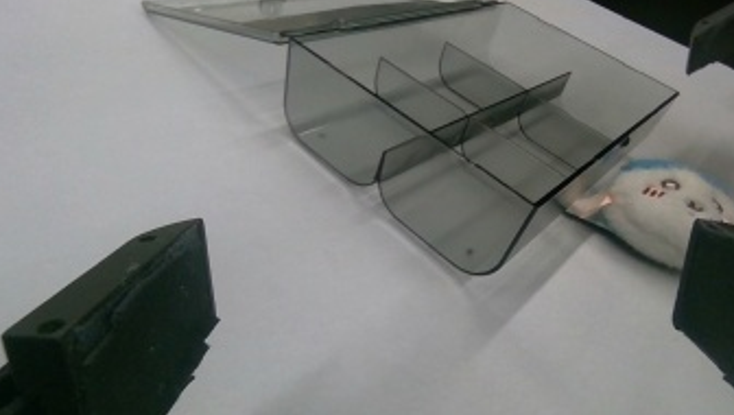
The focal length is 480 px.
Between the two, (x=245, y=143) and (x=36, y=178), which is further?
(x=245, y=143)

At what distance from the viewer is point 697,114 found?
37.4 cm

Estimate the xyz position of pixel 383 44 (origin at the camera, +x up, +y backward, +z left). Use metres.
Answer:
(0.082, -0.243, -0.009)

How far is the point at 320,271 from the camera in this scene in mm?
170

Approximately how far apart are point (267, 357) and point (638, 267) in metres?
0.17

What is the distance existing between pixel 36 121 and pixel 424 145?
0.15m

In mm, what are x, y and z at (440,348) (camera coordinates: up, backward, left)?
(-48, -157, -25)

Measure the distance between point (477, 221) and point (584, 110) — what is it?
0.18 meters

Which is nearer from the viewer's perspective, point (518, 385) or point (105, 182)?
point (518, 385)

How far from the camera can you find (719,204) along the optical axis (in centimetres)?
20.3

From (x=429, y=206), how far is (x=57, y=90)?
0.551 feet

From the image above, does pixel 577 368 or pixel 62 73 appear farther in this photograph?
pixel 62 73

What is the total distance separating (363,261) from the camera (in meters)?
0.18

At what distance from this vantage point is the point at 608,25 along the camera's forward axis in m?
0.50

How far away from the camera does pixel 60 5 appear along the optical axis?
10.39 inches

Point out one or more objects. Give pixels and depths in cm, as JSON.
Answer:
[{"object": "toy", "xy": [660, 204], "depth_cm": 20.2}, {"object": "box", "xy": [477, 129], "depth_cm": 23.7}]

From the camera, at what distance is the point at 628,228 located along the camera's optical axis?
205 mm

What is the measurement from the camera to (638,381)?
0.16 metres
